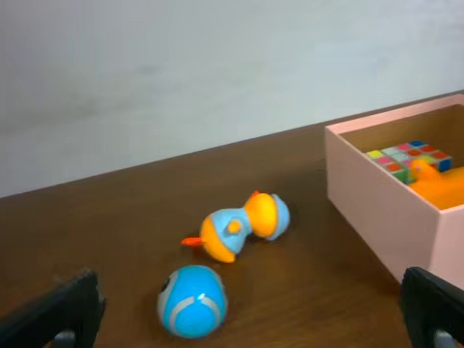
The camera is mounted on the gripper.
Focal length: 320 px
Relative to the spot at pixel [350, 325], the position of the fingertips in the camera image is higher.
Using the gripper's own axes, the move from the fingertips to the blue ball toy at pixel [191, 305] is 2 inches to the left, 5 inches down and 4 inches forward.
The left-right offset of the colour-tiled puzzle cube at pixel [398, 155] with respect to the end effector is 7 inches to the right.
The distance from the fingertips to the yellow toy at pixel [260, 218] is 10 inches.
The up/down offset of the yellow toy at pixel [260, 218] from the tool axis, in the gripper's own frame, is 5 inches down.
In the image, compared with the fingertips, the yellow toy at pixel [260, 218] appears higher.
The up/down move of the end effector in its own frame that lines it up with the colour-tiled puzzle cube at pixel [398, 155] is 3 inches down.
